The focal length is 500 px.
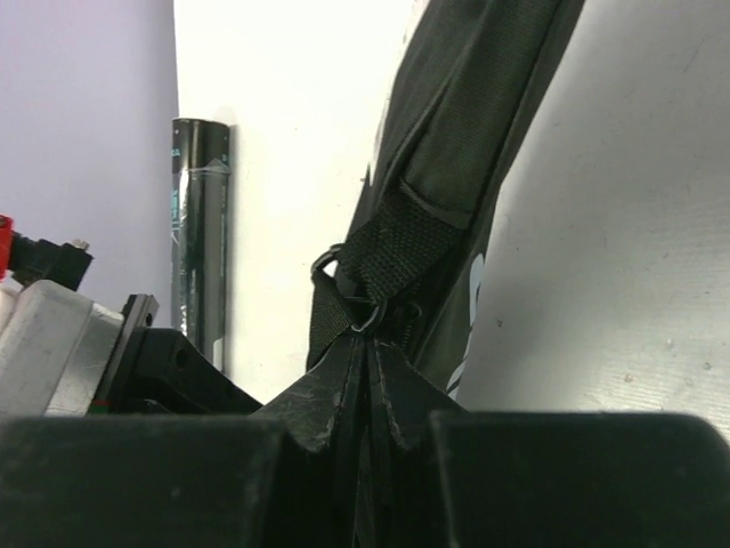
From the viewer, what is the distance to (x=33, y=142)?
0.624 m

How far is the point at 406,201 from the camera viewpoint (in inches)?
5.02

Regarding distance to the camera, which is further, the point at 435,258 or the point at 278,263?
the point at 278,263

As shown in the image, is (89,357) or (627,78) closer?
(89,357)

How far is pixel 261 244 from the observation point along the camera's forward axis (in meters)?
0.581

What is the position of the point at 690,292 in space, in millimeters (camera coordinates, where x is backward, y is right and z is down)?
(-269, 181, 10)

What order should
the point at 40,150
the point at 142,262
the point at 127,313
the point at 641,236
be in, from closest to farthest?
1. the point at 127,313
2. the point at 641,236
3. the point at 40,150
4. the point at 142,262

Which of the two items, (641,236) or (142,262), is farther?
(142,262)

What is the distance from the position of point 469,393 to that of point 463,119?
0.292m

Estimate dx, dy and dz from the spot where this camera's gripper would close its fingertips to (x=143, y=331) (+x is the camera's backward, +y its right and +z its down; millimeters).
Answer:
(-43, -86, 4)

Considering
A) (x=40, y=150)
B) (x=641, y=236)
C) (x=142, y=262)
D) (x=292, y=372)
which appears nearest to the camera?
(x=641, y=236)

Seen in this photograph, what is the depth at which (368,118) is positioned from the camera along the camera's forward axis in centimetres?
44.5

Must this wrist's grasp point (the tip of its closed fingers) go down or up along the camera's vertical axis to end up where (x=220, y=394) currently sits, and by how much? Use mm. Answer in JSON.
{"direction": "down", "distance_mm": 33}

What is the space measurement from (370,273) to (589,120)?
0.243 meters

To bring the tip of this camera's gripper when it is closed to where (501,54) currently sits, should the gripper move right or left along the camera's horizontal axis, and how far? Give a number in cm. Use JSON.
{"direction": "right", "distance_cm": 3.4}

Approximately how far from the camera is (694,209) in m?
0.266

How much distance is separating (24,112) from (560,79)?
2.073 feet

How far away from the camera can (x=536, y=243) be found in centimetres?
33.5

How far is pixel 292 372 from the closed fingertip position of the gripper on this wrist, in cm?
41.9

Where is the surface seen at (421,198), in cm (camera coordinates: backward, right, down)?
(-12.8, 1.5, -2.0)

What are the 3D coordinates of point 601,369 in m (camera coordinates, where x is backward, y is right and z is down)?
(-0.306, 0.148, 0.060)

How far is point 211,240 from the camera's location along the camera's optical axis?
1.996ft

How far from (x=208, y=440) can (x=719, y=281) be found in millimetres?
303

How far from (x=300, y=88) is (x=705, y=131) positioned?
1.230 feet

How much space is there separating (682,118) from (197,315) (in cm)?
52.9

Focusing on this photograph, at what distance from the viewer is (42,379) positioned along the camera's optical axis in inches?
4.92

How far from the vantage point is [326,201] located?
1.618 feet
